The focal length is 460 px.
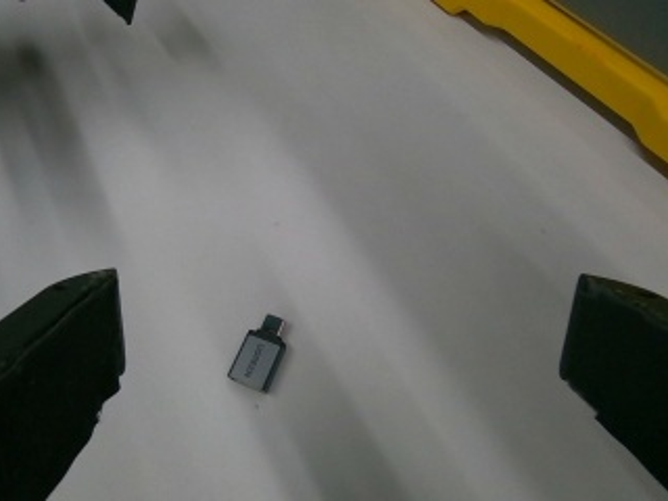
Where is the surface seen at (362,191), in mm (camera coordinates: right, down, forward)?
(12, -26, 199)

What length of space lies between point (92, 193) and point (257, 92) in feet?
0.312

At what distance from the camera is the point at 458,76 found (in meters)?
0.230

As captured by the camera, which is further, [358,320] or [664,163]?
[664,163]

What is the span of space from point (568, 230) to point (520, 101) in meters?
0.071

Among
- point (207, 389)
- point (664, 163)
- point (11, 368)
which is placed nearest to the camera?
point (11, 368)

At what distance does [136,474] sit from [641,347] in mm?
147

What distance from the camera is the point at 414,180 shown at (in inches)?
7.89

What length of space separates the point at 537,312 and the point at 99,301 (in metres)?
0.149

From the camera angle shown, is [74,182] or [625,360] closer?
[625,360]

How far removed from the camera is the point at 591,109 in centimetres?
21.7

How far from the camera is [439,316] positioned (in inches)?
6.73

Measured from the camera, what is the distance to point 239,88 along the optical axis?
0.760 feet

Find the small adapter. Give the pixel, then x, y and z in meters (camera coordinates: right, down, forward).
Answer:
(259, 358), at (-0.026, 0.038, 0.157)

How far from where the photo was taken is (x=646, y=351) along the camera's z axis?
7.7 cm

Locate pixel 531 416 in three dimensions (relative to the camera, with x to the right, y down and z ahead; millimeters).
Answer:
(64, 54, 154)

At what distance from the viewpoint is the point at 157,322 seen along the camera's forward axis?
172 mm

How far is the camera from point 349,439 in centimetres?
15.1
